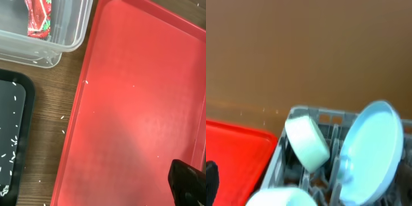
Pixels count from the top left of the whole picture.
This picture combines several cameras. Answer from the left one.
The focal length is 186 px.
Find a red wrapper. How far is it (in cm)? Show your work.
Position in the image: (38, 18)
Edges: (29, 19), (50, 19)
Apparent span = 50 - 29 = 21 px
Real span: about 2.9 cm
Distance from the camera = focal length * real span / apparent span = 186 * 2.9 / 21 = 25.7 cm
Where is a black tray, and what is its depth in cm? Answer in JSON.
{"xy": [26, 115], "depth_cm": 26.8}
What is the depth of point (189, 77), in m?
0.376
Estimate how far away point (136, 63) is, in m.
0.333
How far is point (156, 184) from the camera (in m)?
0.353
